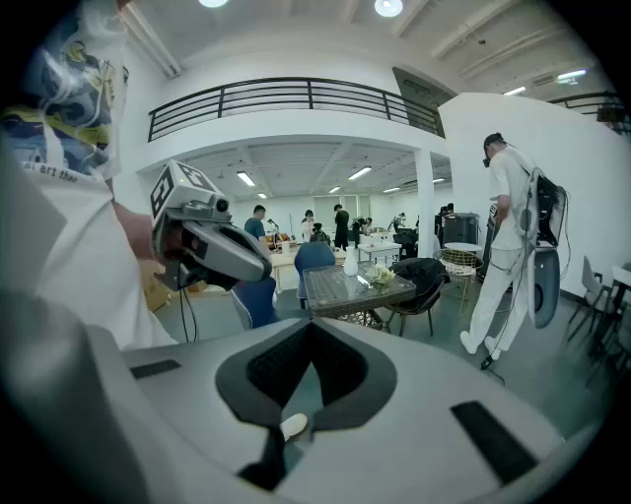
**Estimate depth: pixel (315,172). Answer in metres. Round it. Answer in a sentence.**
The camera sees pixel (315,172) at a depth of 4.55 metres.

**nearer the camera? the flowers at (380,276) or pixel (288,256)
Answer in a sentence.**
Between the flowers at (380,276) and pixel (288,256), the lens is nearest to the flowers at (380,276).

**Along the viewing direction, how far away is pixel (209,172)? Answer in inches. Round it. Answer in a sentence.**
Pixel (209,172) has a depth from the camera of 125 inches.

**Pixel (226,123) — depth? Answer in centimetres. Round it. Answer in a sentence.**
Looking through the camera, pixel (226,123) is about 166 centimetres away.

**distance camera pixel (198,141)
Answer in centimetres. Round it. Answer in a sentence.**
Pixel (198,141) lies at roughly 164 centimetres from the camera.

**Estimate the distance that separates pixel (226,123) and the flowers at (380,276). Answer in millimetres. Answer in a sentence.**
Going straight from pixel (226,123) to the flowers at (380,276) covers 2830 millimetres.

